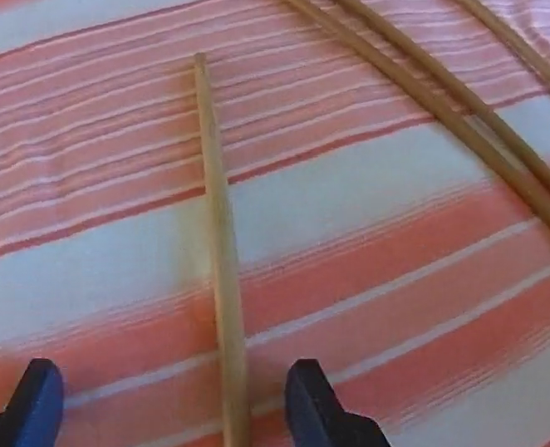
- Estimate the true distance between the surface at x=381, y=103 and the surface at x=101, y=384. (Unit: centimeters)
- About 12.5 centimetres.
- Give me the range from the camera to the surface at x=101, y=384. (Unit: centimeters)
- 11.7 centimetres or so.
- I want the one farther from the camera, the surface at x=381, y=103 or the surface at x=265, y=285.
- The surface at x=381, y=103.
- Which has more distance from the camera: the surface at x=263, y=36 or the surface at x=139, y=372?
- It's the surface at x=263, y=36.
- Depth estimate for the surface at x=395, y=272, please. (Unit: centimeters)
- Roughly 14.2 centimetres from the viewpoint.
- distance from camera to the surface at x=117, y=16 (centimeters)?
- It's 17.5 centimetres away.
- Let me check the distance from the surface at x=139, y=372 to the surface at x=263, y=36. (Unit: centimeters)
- The distance is about 12.4 centimetres.
